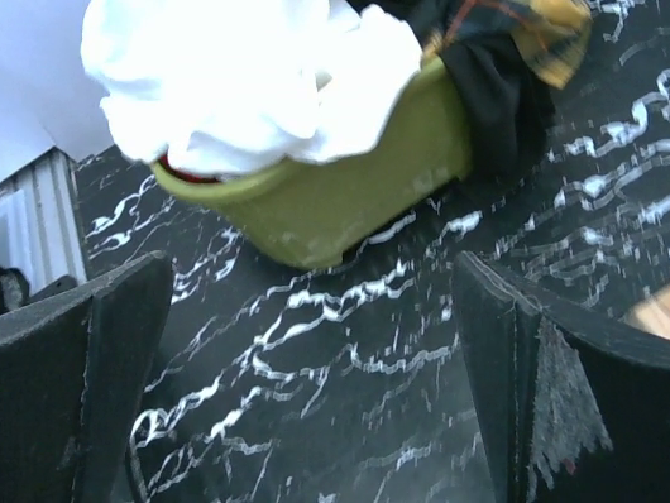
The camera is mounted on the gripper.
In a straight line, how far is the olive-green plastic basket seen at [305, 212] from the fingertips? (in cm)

20.7

